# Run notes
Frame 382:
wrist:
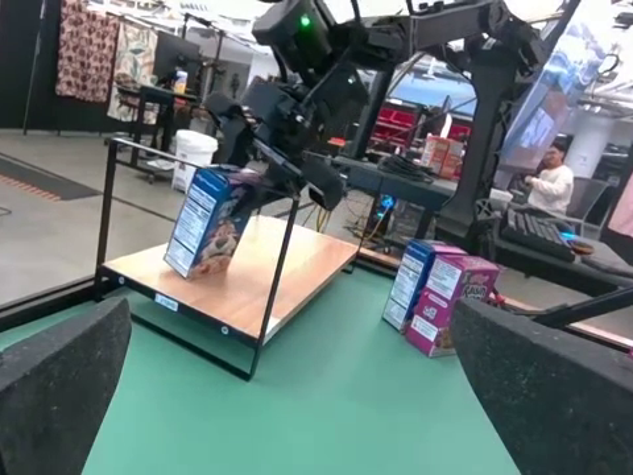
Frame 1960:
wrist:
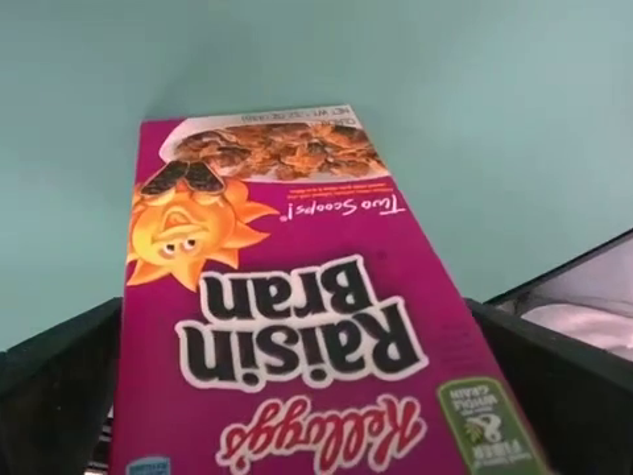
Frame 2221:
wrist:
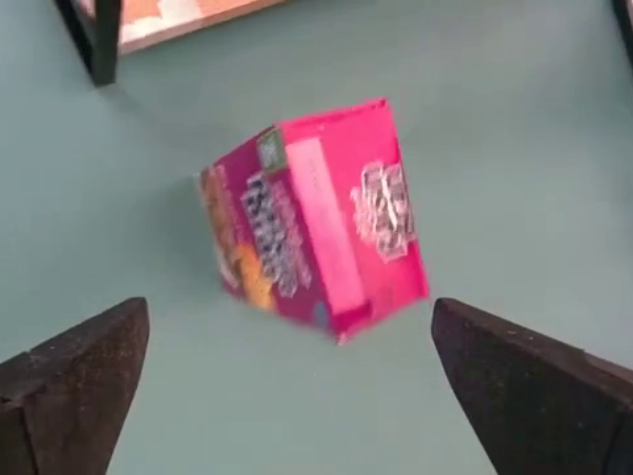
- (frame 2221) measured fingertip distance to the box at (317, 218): 34 mm
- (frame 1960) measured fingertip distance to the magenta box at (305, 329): 30 mm
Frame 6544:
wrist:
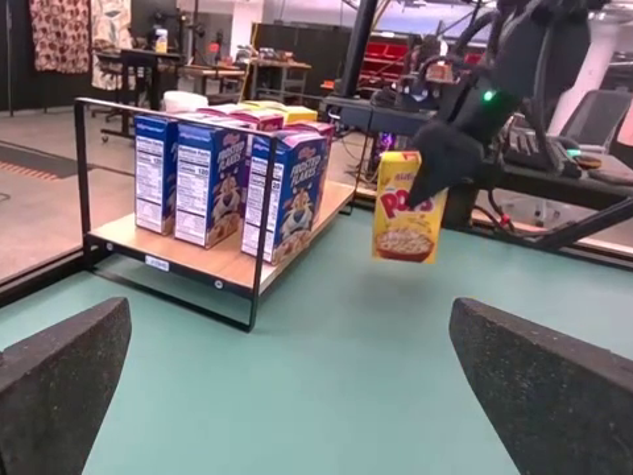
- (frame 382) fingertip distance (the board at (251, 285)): 371 mm
